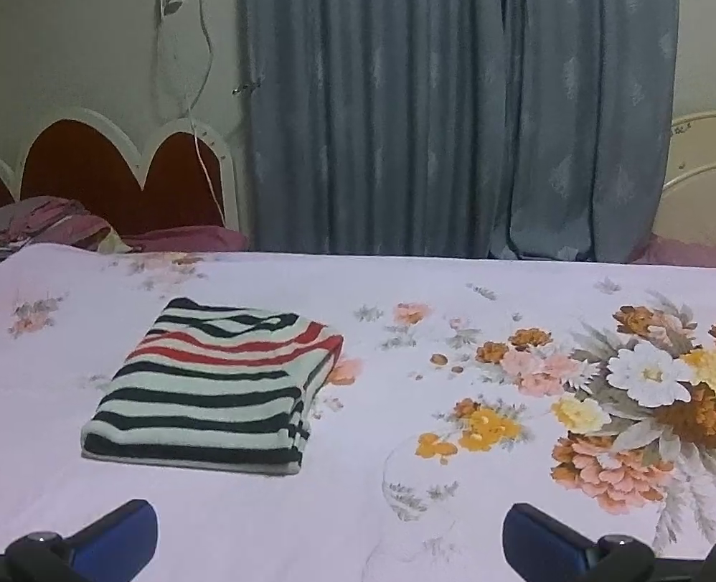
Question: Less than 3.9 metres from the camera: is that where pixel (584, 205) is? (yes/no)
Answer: Yes

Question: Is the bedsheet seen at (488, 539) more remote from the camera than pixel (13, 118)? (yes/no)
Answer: No

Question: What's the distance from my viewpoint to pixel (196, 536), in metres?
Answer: 0.36

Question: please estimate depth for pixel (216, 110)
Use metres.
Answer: 1.88

